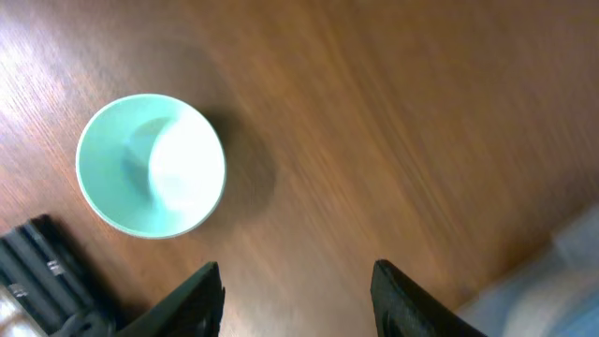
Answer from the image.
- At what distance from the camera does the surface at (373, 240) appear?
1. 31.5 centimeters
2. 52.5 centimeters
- 1.
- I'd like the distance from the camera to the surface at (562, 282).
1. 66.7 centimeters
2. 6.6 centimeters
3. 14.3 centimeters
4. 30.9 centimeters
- 4.
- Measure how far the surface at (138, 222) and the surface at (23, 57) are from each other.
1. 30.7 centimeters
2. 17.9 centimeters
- 2.
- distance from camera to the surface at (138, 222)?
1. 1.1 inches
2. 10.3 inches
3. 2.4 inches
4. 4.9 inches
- 2.
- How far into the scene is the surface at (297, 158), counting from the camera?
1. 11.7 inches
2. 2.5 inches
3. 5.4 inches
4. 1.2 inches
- 1.
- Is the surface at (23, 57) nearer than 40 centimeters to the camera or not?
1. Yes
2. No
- 1.
